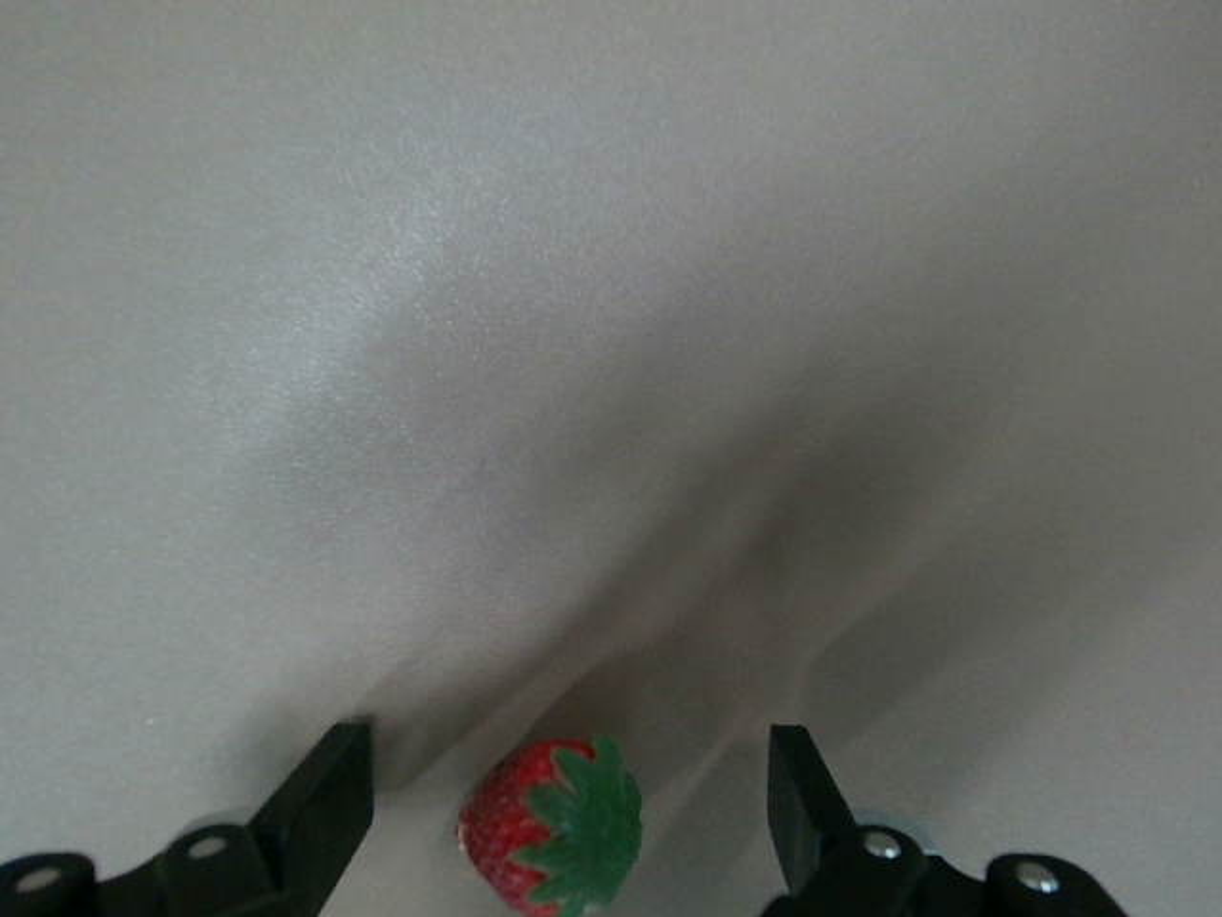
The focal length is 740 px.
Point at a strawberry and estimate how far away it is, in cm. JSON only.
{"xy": [548, 826], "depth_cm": 13.1}
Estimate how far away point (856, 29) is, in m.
0.139
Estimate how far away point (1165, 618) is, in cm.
15.8
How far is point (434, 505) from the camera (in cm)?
14.4
